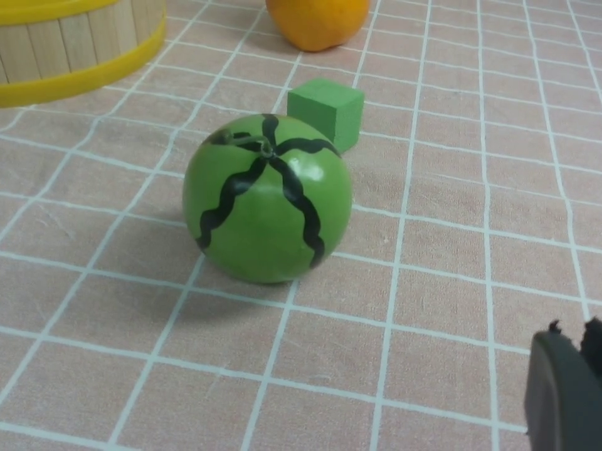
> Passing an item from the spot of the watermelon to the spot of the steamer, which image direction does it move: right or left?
left
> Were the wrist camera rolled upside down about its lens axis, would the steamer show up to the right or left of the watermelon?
right
